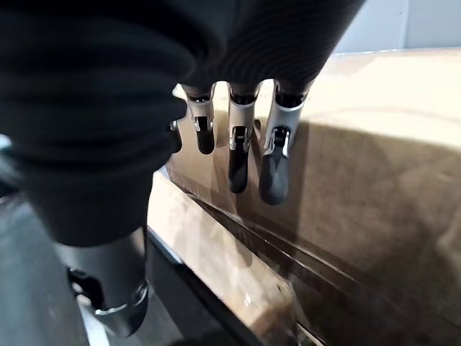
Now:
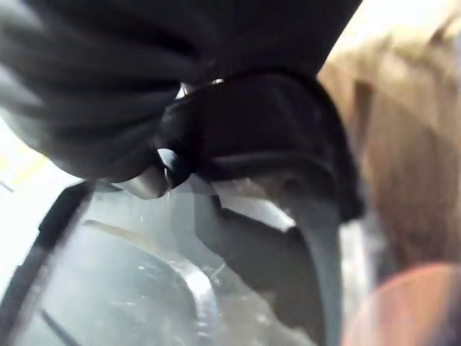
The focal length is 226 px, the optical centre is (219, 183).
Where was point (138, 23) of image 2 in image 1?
on the gripper
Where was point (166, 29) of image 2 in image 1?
on the gripper
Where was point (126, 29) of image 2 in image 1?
on the gripper
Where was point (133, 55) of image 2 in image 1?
on the gripper
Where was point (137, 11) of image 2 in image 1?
on the gripper
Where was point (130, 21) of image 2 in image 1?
on the gripper
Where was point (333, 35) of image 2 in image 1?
on the gripper
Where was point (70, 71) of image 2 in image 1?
on the gripper
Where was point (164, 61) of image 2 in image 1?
on the gripper
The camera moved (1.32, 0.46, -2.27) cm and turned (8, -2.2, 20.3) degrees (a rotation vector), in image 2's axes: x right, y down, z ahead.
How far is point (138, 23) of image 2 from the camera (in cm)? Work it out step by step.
In image 1: it moves with the camera, so can't triangulate
Estimated depth ~ 4.1 cm
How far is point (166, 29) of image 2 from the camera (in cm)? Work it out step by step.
In image 1: it moves with the camera, so can't triangulate
Estimated depth ~ 4.6 cm
